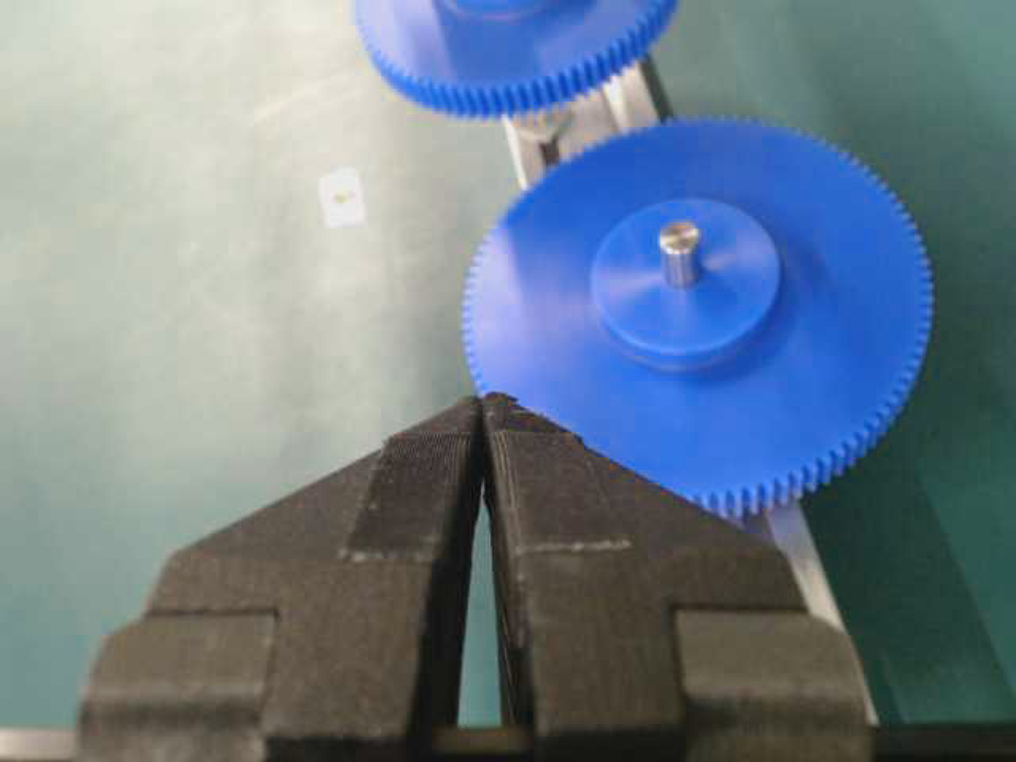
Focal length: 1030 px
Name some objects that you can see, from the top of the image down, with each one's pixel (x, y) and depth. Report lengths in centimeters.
metal rail: [632, 100]; 41.7 cm
blue plastic gear: [731, 313]; 31.2 cm

